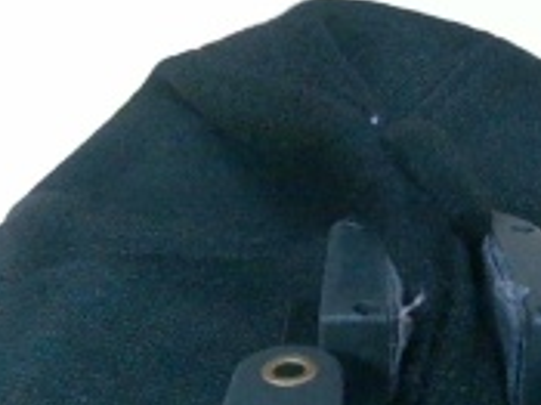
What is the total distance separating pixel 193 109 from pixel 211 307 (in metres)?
0.064

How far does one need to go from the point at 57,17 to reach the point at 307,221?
0.149 m

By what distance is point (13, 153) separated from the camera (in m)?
0.218

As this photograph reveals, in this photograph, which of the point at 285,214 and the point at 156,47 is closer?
the point at 285,214

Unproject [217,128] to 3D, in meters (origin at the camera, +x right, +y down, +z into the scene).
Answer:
(-0.012, -0.018, 0.170)

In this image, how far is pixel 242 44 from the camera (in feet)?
0.592

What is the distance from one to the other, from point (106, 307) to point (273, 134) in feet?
0.177

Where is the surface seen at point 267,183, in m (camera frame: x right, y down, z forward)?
(0.000, -0.004, 0.158)

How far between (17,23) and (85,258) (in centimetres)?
13.5

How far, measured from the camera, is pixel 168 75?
0.180m

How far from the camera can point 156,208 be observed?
161 mm

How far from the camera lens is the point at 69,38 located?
24.3 centimetres

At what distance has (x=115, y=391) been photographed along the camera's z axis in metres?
0.115

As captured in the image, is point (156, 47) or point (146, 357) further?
point (156, 47)

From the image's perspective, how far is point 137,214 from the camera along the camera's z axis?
15.9cm

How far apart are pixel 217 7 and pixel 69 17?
51 mm

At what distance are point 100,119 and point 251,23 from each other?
0.062 meters

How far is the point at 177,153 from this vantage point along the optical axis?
17.1 centimetres

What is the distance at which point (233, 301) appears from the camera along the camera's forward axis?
13.2cm

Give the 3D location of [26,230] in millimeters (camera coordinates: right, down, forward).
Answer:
(-53, 6, 156)

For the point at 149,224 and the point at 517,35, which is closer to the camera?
the point at 149,224
